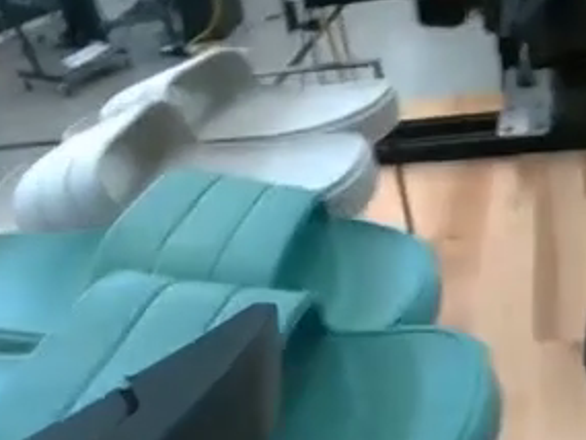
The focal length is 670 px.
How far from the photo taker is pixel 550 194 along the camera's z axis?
0.604 metres

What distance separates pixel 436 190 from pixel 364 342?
17.45 inches

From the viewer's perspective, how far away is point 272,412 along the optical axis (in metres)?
0.101

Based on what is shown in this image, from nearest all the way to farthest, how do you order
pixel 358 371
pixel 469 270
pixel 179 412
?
1. pixel 179 412
2. pixel 358 371
3. pixel 469 270

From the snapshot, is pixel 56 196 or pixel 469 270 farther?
pixel 469 270

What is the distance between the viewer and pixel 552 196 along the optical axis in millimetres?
599

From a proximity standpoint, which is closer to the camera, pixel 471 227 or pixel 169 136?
pixel 169 136

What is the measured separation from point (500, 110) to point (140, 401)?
2.238 feet

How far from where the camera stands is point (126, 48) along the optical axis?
4074 millimetres

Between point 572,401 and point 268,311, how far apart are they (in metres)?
0.362

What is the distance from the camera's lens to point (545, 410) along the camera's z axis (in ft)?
1.318

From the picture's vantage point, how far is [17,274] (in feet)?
1.123

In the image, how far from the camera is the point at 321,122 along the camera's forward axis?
415 mm

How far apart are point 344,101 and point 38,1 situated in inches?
160.14

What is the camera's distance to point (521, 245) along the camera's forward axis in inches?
21.61

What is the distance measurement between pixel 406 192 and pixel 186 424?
0.625 metres

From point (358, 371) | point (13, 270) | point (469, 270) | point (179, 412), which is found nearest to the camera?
point (179, 412)

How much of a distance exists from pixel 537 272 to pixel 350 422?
34.3cm

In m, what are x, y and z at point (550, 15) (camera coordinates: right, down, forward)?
(0.177, -0.142, 0.441)

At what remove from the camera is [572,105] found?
628 mm

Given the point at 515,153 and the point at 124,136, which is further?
the point at 515,153

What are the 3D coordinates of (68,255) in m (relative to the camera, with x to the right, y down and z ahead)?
(-0.111, 0.018, 0.348)

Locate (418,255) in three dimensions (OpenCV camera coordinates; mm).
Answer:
(54, 15, 282)
